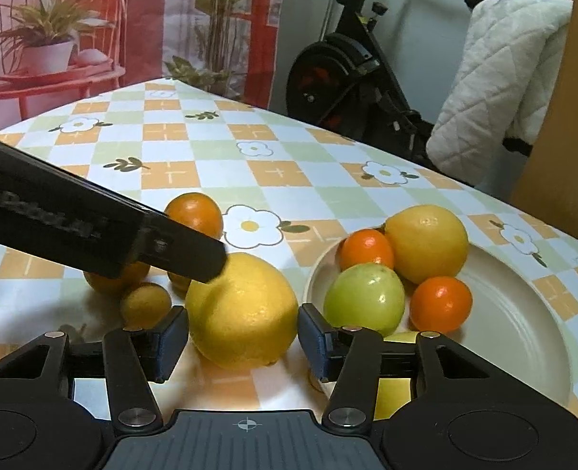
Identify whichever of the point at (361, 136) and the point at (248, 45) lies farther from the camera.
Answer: point at (361, 136)
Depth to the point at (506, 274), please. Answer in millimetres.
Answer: 246
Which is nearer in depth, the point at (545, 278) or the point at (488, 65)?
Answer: point at (545, 278)
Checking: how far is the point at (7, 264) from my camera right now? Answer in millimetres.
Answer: 196
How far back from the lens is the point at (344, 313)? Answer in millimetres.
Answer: 183
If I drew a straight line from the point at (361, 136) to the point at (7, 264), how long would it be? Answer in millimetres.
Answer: 1178
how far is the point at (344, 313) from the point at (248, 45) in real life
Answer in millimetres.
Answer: 1046
